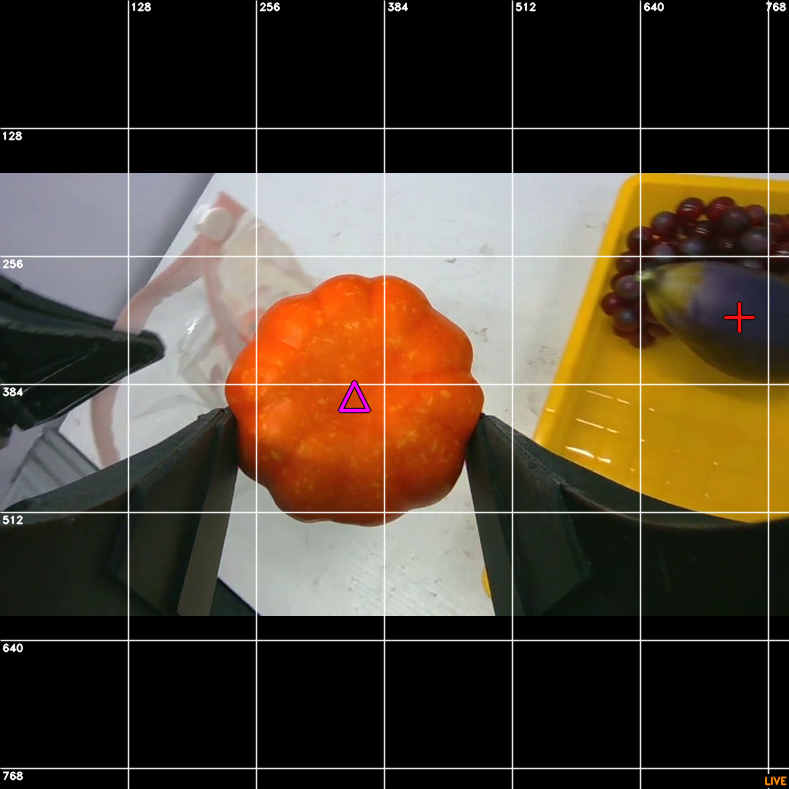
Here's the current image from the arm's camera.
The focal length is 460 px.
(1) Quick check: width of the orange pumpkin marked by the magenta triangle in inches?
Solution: around 2.7 inches
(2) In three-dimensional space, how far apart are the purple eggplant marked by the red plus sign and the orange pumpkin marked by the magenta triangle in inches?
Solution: around 11.7 inches
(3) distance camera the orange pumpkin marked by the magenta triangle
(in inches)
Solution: around 5.0 inches
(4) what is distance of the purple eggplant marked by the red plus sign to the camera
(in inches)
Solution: around 11.4 inches
